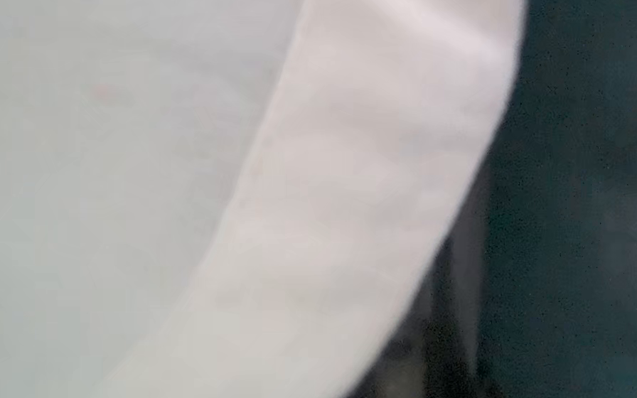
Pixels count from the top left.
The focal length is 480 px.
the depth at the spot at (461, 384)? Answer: Looking through the camera, the spot at (461, 384) is about 8.7 cm away.
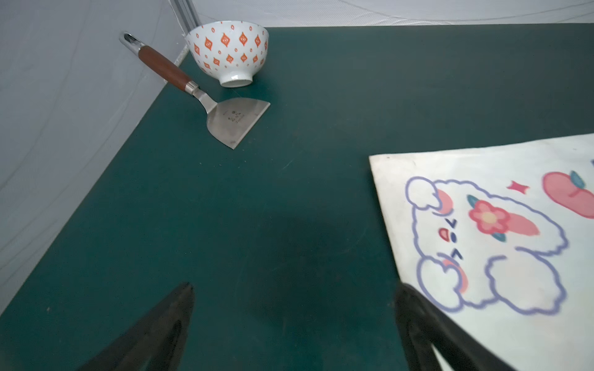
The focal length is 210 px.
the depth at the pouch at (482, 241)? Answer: Looking through the camera, the pouch at (482, 241) is about 18.0 cm away.
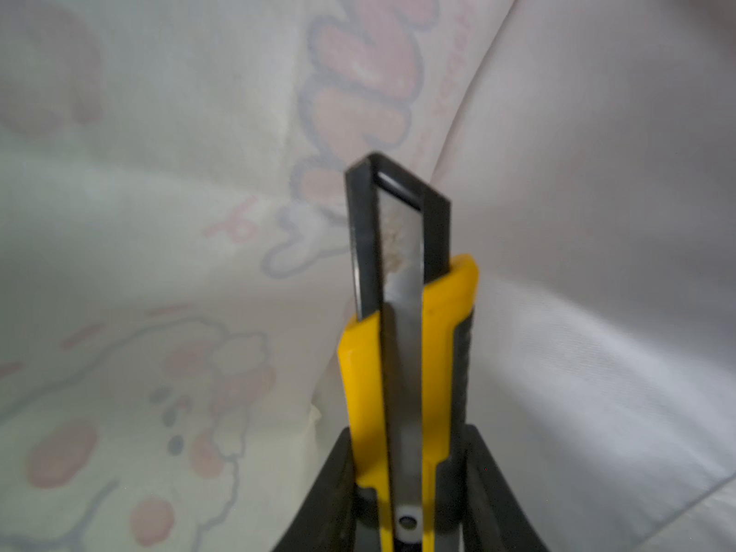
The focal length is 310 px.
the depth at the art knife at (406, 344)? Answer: Looking through the camera, the art knife at (406, 344) is about 7.1 cm away.
